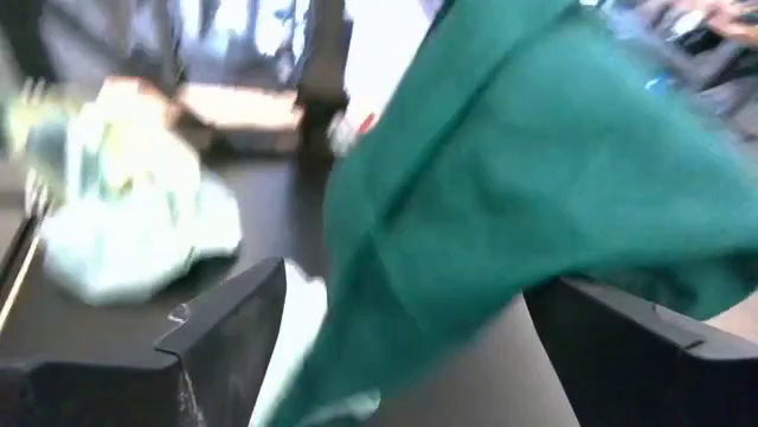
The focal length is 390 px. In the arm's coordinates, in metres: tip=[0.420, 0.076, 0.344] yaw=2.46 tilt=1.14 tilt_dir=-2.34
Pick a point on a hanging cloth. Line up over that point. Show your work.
Hanging cloth: pixel (509, 178)
Where the gripper would land: (415, 279)
Error right in the picture ≈ 0.018 m
Error up in the picture ≈ 0.013 m
Picture right, in the arm's axes = (cos(yaw), sin(yaw)) = (cos(2.46), sin(2.46)) = (-0.777, 0.630)
Picture up, in the arm's axes = (-sin(yaw), cos(yaw)) = (-0.630, -0.777)
Move = error right × picture right + error up × picture up = 0.018 × (-0.777, 0.630) + 0.013 × (-0.630, -0.777) = (-0.022, 0.001) m
Target = tip + move = (0.420, 0.076) + (-0.022, 0.001) = (0.398, 0.077) m
Length of the move = √((-0.022)² + 0.001²) = 0.022 m
Lined up before the move (within 0.02 m)? 0.022 ≥ 0.02, so no
